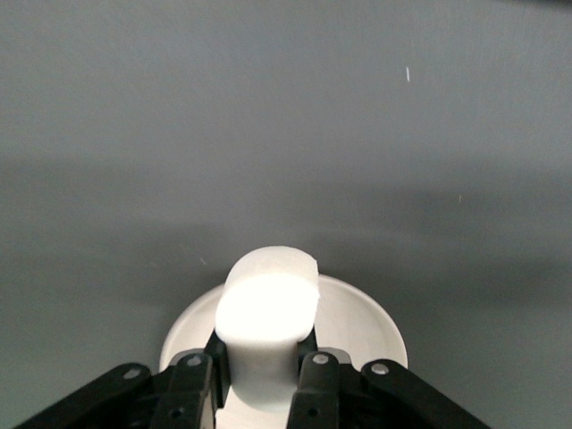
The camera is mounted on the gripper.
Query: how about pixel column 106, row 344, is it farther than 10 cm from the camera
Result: Yes
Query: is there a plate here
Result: Yes
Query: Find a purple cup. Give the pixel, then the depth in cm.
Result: I can't tell, because I don't see any purple cup.
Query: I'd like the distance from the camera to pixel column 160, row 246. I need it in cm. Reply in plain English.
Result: Looks like 27.0 cm.
